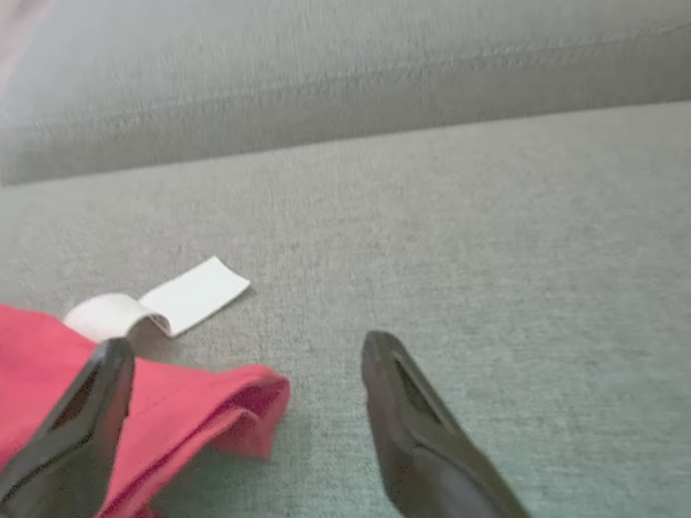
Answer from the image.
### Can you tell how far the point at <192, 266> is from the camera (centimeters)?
20 centimeters

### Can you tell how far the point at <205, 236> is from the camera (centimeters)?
22 centimeters

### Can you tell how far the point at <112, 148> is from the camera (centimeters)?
40 centimeters

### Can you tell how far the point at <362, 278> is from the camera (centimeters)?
19 centimeters

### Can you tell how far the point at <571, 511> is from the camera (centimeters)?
13 centimeters

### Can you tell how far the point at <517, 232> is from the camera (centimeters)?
21 centimeters

